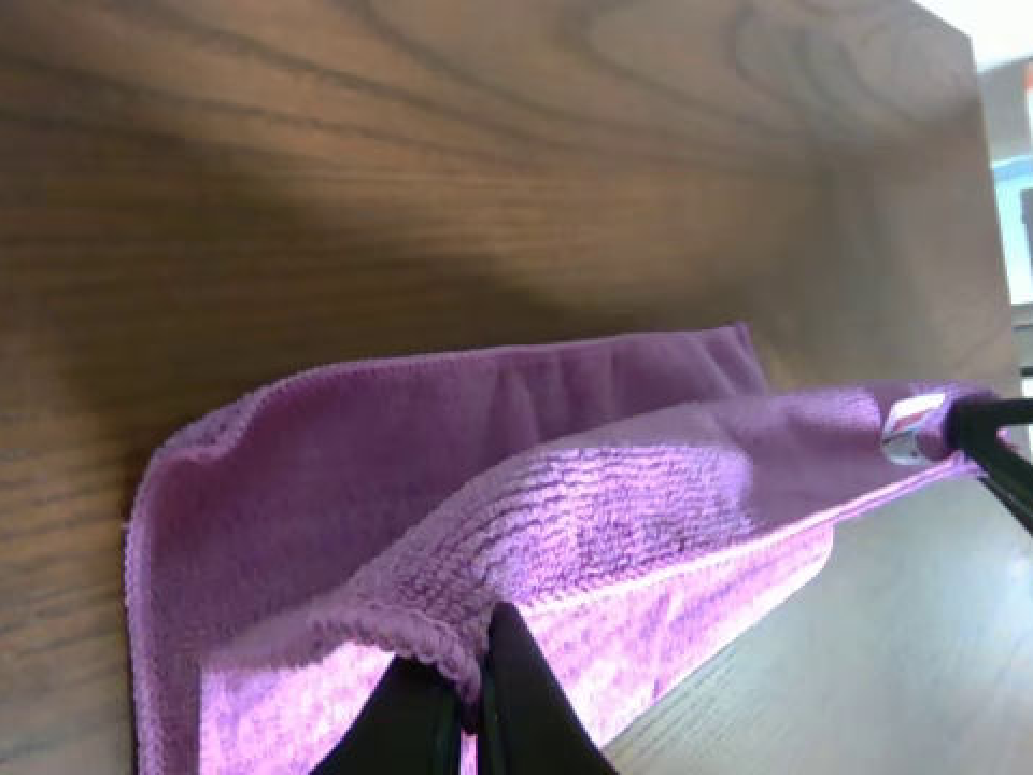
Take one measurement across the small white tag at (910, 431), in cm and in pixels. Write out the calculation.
Physical span ≈ 2.5 cm
Edge pixels: (904, 462), (917, 397)
Apparent span = √((917 − 904)² + (462 − 397)²) = 66 px
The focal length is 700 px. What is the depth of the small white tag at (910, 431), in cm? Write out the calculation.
Distance from the camera = focal length × physical span / apparent span = 700 × 2.5 / 66 = 26.5 cm
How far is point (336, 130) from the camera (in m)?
0.198
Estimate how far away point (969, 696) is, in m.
0.536
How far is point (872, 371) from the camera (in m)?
0.454
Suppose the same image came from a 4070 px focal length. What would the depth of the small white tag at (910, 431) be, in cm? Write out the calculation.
Distance from the camera = focal length × physical span / apparent span = 4070 × 2.5 / 66 = 154.2 cm
